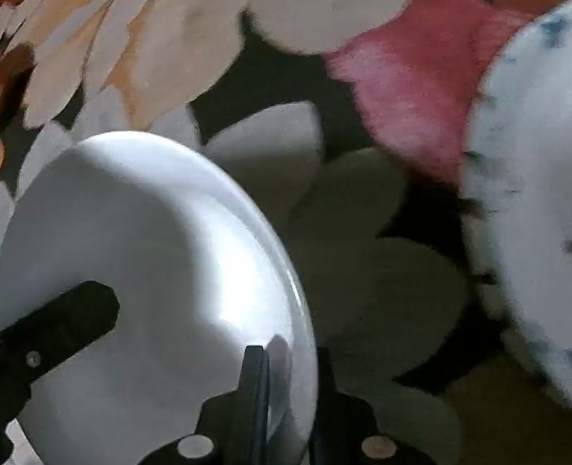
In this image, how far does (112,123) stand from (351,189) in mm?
180

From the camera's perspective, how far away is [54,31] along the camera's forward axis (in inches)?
13.69

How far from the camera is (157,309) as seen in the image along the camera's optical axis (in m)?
0.143

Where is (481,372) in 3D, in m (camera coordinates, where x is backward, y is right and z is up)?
(-0.175, 0.088, -0.062)

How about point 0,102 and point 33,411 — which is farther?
point 0,102

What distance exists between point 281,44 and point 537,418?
24.0 cm

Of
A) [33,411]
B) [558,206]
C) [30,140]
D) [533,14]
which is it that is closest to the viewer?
[33,411]

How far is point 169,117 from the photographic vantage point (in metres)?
0.266

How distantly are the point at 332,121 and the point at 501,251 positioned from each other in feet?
0.395

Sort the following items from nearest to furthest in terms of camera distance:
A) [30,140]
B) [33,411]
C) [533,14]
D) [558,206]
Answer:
[33,411], [558,206], [533,14], [30,140]

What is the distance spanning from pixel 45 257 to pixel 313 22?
196mm

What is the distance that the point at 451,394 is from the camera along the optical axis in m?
0.178

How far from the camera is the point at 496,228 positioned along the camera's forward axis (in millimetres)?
138

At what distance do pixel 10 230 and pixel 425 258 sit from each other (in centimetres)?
16.9

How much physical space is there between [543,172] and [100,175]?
157mm

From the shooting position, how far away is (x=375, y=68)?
218 millimetres

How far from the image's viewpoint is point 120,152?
0.112m

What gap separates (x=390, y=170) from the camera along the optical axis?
0.207m

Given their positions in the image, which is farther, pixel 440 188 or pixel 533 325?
pixel 440 188

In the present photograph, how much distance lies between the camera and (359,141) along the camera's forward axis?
215 mm

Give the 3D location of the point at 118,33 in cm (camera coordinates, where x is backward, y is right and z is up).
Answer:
(-30.4, -13.2, 15.9)

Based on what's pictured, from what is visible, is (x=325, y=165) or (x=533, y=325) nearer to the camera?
(x=533, y=325)

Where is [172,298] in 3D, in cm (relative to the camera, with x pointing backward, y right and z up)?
(-14.1, -3.8, -2.2)
